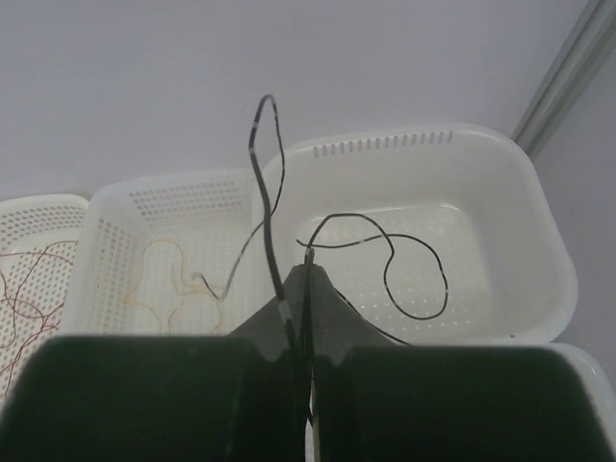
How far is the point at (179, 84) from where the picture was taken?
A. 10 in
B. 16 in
B
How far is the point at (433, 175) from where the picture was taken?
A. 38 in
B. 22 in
B
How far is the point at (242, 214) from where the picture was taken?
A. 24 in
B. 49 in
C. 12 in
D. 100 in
A
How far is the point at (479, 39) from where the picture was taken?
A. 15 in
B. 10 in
A
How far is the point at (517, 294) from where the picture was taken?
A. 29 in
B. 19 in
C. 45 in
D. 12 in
B
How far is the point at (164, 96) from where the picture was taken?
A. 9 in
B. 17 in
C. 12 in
B
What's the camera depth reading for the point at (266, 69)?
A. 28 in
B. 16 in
B
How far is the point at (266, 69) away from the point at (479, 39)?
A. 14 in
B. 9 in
B
